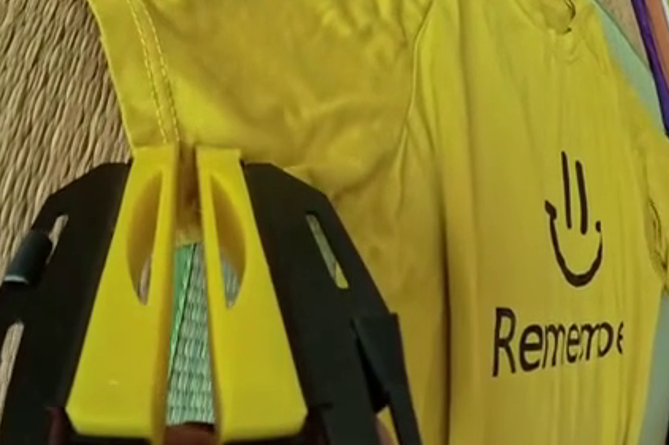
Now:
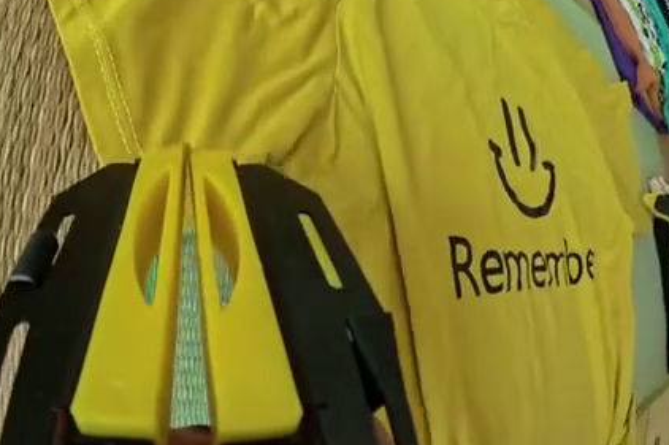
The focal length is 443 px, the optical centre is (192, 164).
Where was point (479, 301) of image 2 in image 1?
[514, 378]
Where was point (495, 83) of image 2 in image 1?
[558, 133]
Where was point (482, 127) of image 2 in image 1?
[541, 183]
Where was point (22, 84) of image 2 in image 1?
[36, 97]
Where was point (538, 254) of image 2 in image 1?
[575, 326]
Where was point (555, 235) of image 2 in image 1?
[594, 305]
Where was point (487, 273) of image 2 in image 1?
[526, 348]
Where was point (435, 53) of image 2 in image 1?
[505, 96]
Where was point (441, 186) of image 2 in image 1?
[497, 250]
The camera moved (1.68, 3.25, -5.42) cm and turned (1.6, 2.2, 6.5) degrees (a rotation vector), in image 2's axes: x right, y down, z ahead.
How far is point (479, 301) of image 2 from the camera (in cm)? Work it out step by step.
In image 1: (514, 378)
Lens distortion: too large to triangulate
Depth by eye ~ 36.0 cm
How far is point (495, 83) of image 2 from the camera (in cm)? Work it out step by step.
In image 1: (558, 133)
Lens distortion: too large to triangulate
Depth by eye ~ 47.7 cm
